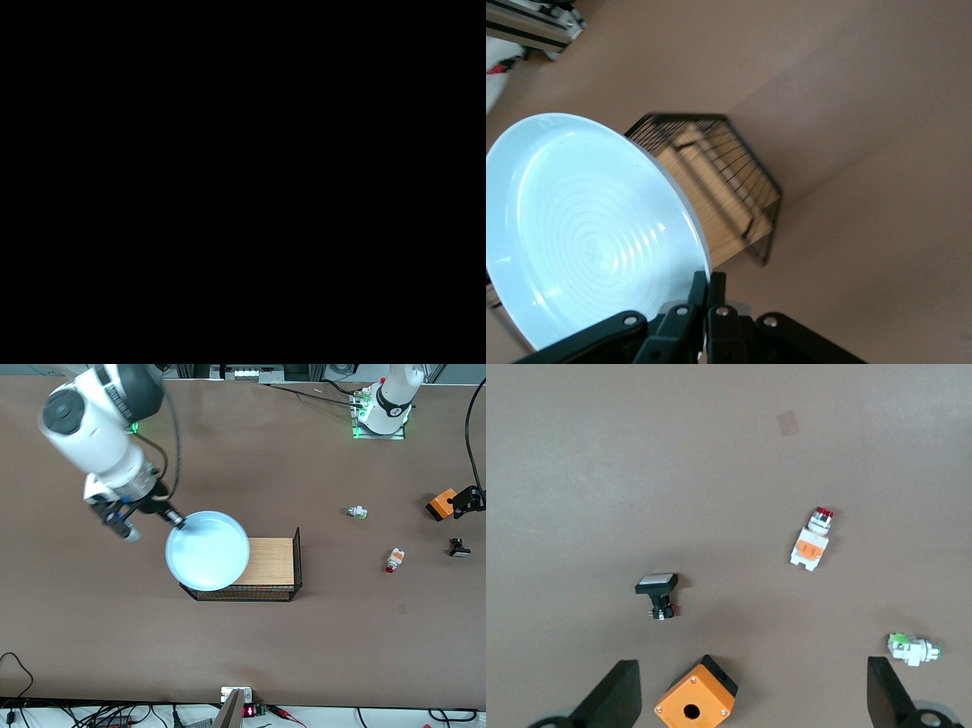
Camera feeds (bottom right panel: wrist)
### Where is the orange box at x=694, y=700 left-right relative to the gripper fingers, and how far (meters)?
0.100 meters left or so.

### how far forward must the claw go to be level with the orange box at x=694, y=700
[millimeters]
Still 312 millimeters.

